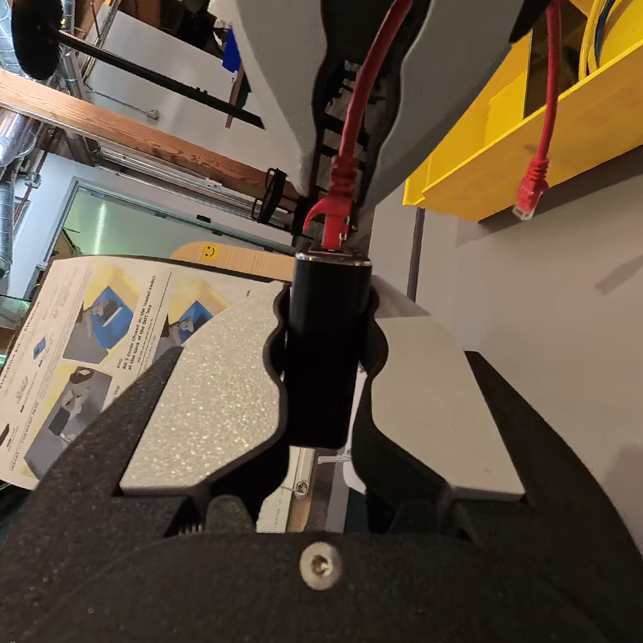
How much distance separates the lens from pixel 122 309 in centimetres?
45.9

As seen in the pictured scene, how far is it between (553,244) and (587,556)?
36.1 centimetres

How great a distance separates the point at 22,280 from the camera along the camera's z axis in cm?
341.7

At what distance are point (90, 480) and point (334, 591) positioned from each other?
45 mm

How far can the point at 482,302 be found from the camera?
0.41 meters

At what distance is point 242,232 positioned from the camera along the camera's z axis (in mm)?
4276

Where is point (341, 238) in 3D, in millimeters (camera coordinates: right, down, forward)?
(7, -28, 120)

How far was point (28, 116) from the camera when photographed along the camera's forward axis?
8.852 ft

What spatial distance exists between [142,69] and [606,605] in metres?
2.21

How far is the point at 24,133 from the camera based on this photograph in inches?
107.78

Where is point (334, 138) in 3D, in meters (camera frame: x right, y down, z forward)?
(0.140, -2.008, 3.911)

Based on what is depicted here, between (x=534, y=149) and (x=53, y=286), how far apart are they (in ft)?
1.99

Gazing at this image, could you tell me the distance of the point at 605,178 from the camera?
0.31 m

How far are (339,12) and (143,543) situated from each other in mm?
1564

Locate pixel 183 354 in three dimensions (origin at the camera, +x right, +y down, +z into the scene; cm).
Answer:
(-3.4, 0.8, 9.2)

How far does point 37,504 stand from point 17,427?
0.51 m

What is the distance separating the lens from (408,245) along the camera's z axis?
0.60m

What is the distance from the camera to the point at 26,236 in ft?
11.42
